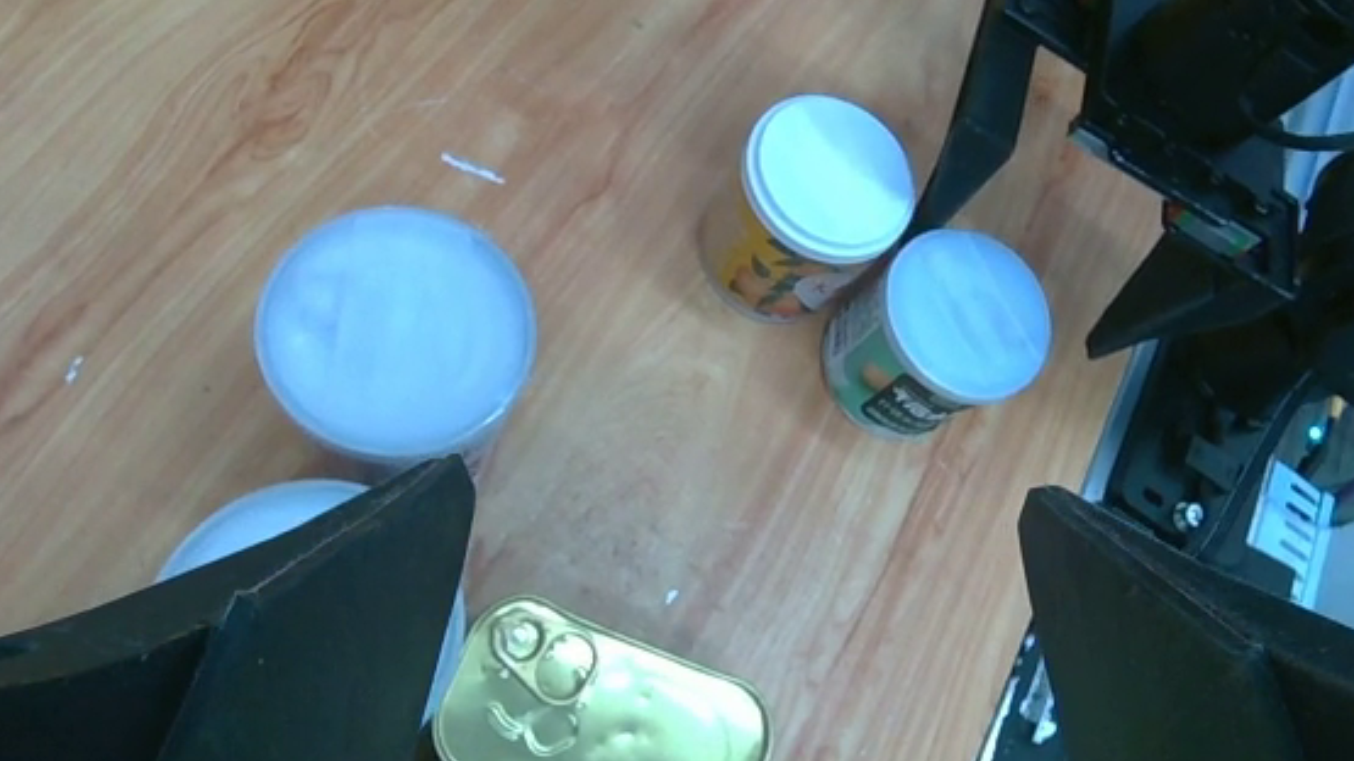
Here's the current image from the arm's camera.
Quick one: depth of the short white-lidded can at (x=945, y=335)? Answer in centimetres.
~34.4 cm

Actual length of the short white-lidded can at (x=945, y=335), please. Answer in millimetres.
~90 mm

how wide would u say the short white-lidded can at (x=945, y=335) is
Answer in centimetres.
~6.1 cm

